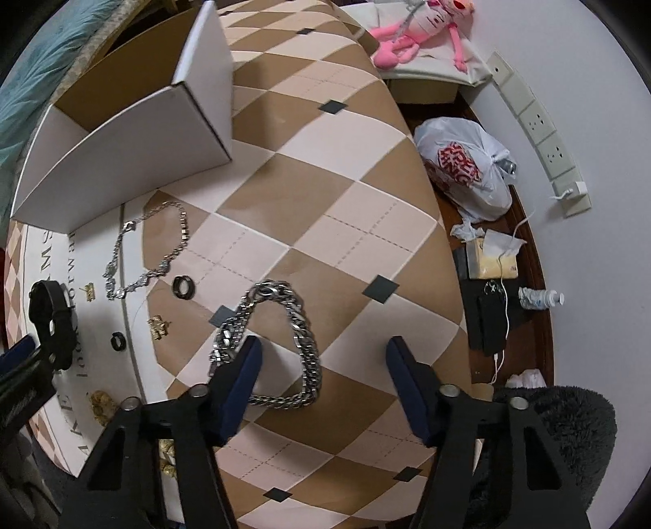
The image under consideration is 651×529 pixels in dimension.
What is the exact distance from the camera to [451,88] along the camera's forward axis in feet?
1.548

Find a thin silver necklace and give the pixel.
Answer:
(154,252)

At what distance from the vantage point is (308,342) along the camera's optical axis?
12.3 centimetres

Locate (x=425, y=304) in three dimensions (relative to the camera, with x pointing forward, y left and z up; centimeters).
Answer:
(12.4, -5.4, -1.4)

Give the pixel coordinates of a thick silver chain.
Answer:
(284, 342)

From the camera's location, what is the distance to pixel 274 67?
14.1cm

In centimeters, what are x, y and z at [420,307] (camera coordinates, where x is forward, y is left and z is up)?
(12.4, -5.1, -1.6)

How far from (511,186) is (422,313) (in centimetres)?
65.6

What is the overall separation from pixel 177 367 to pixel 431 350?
0.144 m

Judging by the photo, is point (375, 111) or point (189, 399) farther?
point (375, 111)

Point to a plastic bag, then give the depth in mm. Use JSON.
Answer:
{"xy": [467, 167], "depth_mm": 410}

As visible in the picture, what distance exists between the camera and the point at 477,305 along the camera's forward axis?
53.3 centimetres

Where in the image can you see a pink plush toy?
[423, 29]

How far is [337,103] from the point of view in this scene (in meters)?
0.136

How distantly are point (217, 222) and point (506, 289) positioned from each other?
0.662 meters

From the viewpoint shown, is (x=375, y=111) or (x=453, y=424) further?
(x=375, y=111)

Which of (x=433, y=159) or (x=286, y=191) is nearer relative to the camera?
(x=286, y=191)

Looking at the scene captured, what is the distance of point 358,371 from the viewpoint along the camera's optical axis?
12.2 centimetres

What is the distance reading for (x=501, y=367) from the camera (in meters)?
0.525

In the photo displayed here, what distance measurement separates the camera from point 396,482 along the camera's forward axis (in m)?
0.114

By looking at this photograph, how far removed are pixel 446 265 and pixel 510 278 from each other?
22.45 inches
